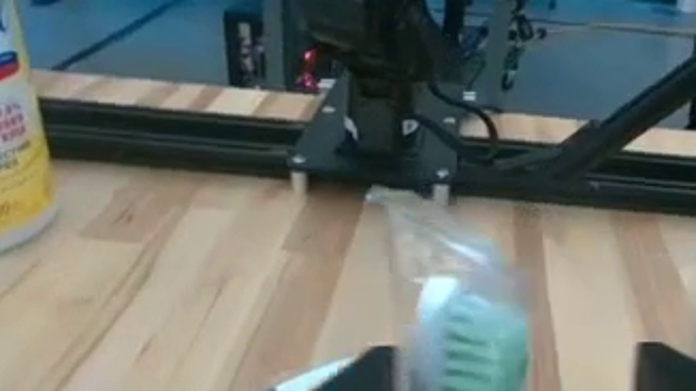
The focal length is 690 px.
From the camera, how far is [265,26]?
1.897 m

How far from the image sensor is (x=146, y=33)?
3741mm

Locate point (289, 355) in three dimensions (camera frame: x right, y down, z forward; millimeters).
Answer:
(-30, 85, 371)

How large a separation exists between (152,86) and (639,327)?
54.2 cm

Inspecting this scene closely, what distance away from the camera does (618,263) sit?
0.448 m

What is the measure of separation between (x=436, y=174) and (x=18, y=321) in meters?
0.278

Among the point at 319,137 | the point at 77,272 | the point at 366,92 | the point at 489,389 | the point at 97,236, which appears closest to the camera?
the point at 489,389

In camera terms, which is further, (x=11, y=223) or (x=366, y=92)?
(x=366, y=92)

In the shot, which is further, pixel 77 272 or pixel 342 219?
pixel 342 219

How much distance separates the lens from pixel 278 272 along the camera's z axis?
440mm

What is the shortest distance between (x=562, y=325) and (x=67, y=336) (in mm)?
271

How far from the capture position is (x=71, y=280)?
435 millimetres

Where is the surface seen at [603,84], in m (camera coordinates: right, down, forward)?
(1.215, -0.533, 3.181)

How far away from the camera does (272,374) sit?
0.358m

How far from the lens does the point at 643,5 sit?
4.238m

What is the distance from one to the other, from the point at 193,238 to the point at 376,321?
0.488 feet

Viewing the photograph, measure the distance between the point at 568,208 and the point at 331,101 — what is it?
0.238m

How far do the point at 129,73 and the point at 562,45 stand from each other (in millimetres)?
2212

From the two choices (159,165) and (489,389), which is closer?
(489,389)

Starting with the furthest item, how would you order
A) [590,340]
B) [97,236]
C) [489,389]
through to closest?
1. [97,236]
2. [590,340]
3. [489,389]

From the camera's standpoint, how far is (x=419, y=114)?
1.762 feet

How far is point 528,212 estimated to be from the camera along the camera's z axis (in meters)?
0.513

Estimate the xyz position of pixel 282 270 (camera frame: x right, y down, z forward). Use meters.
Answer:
(-0.039, 0.047, 0.443)
